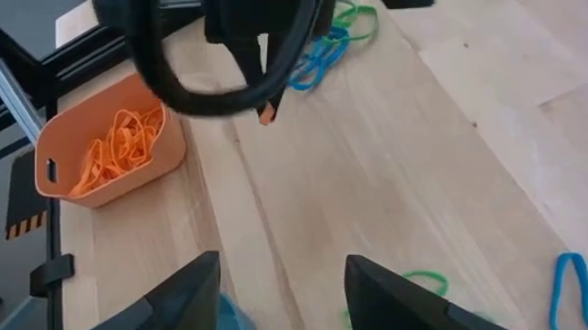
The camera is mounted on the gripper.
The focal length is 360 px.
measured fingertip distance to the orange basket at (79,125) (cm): 37.7
